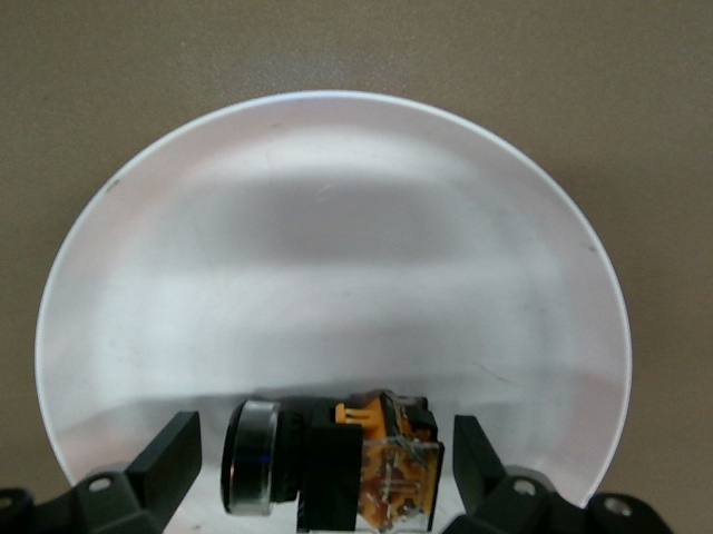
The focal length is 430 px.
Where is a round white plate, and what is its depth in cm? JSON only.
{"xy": [323, 241], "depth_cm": 14.1}
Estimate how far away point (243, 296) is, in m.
0.14
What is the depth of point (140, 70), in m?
0.13
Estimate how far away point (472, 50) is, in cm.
12.8
